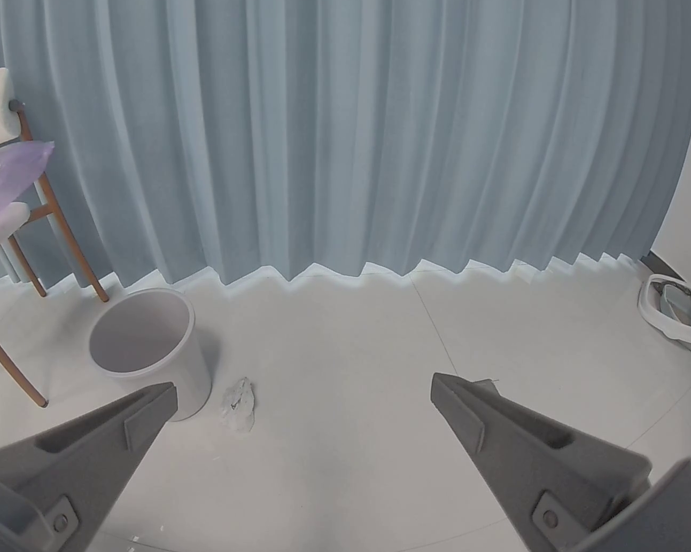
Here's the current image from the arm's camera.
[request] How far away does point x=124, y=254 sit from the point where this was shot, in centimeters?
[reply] 73.3 centimeters
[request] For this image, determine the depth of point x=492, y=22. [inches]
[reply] 18.6 inches
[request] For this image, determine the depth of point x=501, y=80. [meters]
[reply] 0.568 meters
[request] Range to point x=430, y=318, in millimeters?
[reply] 846 millimeters
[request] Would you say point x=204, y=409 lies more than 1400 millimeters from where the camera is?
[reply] No
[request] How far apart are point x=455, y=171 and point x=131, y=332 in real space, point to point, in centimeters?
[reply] 93.6 centimeters
